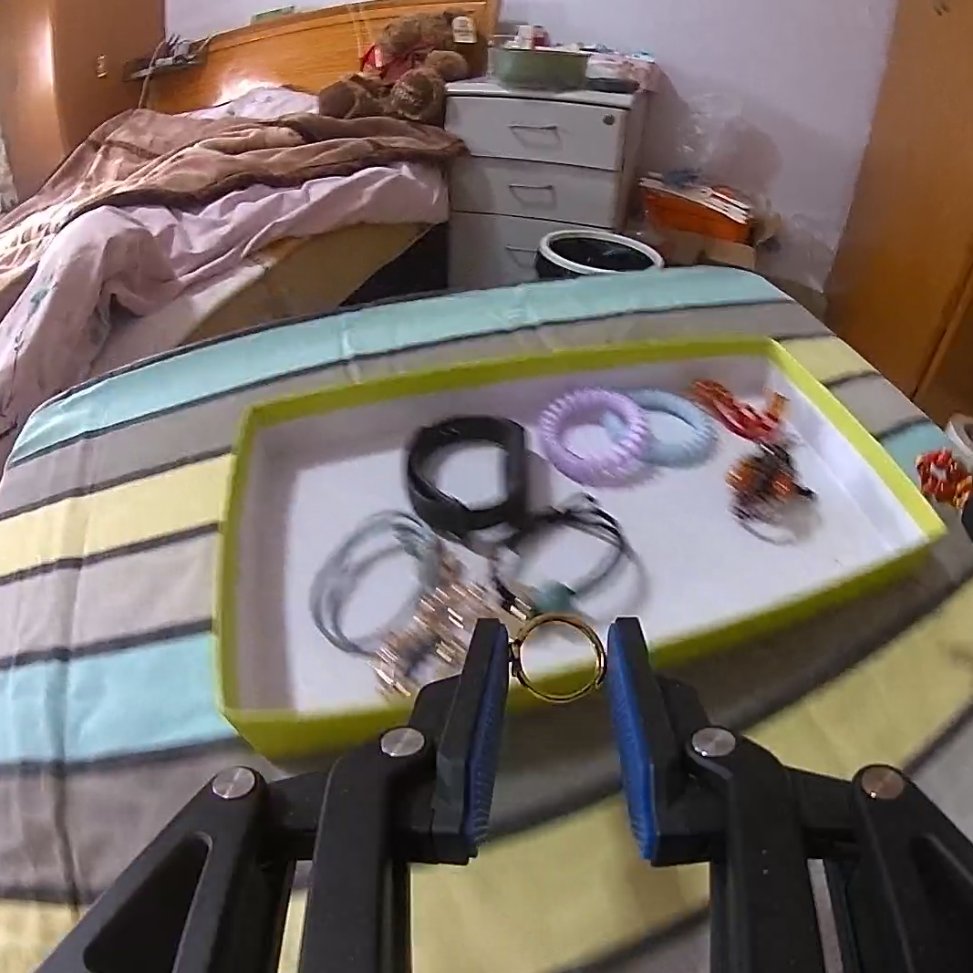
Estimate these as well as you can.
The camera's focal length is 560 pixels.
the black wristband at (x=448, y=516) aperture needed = 1.9 inches
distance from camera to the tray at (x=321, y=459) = 9.7 inches
